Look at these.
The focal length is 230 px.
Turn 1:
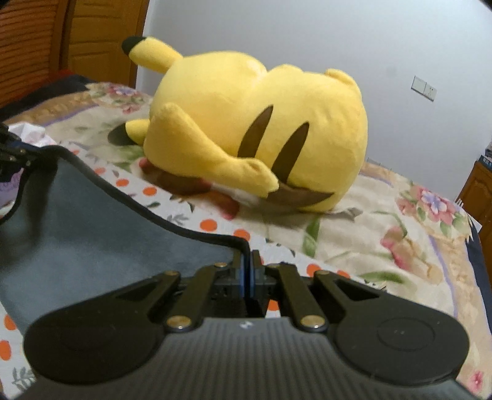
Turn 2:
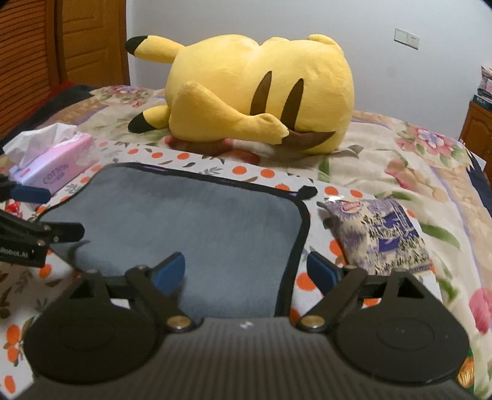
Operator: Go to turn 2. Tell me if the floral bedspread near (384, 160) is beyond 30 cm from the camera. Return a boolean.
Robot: True
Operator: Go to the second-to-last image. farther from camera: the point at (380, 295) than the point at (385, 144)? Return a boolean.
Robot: False
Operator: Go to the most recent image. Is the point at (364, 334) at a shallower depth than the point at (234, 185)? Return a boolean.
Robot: True
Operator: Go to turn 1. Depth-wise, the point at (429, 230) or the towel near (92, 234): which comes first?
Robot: The towel near (92, 234).
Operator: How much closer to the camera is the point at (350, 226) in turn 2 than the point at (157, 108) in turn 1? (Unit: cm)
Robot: 10.8 cm.
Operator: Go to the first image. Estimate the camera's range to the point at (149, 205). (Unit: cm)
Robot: 27.7 cm.
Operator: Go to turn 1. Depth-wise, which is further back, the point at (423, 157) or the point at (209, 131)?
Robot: The point at (423, 157).
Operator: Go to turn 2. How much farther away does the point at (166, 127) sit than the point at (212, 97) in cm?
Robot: 19.9 cm.
